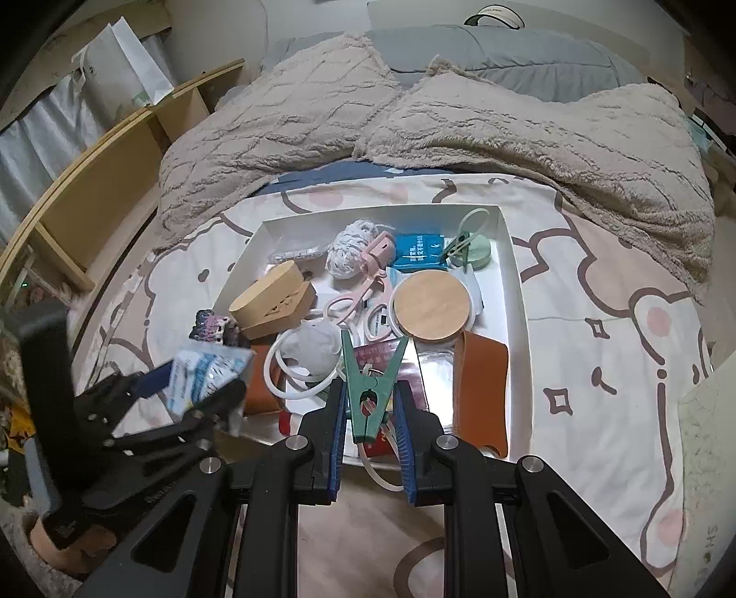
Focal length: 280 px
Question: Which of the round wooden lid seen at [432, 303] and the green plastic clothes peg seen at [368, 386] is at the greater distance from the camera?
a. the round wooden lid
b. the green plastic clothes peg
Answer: a. the round wooden lid

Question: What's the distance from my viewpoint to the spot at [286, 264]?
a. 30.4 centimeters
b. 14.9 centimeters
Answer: a. 30.4 centimeters

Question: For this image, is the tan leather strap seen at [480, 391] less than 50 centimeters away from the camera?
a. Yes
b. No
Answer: a. Yes

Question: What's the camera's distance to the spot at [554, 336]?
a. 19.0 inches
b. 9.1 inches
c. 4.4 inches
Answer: b. 9.1 inches

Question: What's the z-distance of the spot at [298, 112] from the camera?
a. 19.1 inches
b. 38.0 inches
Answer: a. 19.1 inches

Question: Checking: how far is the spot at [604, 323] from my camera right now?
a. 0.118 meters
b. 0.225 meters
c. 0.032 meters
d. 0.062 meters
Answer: b. 0.225 meters

